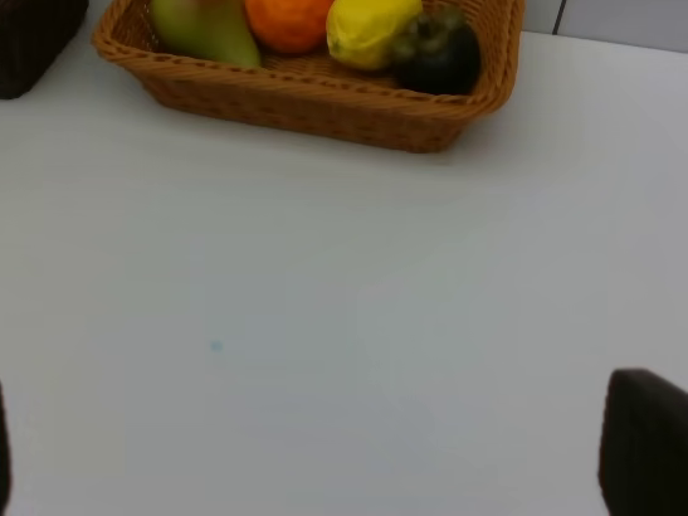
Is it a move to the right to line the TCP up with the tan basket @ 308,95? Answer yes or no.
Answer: Yes
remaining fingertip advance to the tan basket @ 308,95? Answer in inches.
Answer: About 15.5 inches
